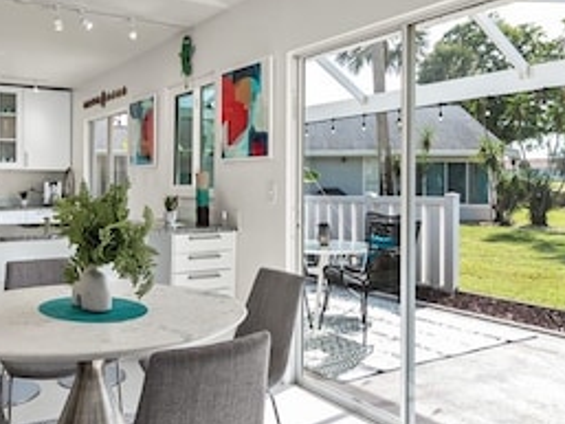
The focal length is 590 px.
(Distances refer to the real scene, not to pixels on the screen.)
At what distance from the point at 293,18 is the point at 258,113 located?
0.63m

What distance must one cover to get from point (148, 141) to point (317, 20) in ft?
8.05

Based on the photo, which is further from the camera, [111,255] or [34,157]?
[34,157]

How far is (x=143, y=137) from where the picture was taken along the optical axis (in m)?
5.37

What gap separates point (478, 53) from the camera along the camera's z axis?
2.81m

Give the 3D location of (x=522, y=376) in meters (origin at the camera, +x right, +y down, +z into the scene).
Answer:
(1.31, 0.91, 3.41)

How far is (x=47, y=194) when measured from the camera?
716 cm

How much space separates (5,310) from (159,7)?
8.63 feet

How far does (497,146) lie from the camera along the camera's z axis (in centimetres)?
280

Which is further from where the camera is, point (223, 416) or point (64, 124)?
point (64, 124)

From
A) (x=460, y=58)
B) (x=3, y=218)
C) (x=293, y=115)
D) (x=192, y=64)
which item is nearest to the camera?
(x=460, y=58)

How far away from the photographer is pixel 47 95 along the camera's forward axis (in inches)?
276

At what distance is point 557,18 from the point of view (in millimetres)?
2465

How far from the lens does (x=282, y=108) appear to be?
363cm

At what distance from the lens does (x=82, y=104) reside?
690 centimetres

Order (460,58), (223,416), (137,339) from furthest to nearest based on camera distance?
(460,58) → (137,339) → (223,416)

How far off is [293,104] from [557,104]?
1.54 meters

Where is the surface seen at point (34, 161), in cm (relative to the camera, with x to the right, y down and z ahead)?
(-309, -63, 697)

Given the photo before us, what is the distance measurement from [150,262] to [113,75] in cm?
452

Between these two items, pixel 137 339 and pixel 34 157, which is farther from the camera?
pixel 34 157

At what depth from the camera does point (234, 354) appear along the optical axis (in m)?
1.33

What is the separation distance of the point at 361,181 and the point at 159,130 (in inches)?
93.5

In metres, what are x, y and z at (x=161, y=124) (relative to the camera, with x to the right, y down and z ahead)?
(-1.08, -0.77, 5.02)
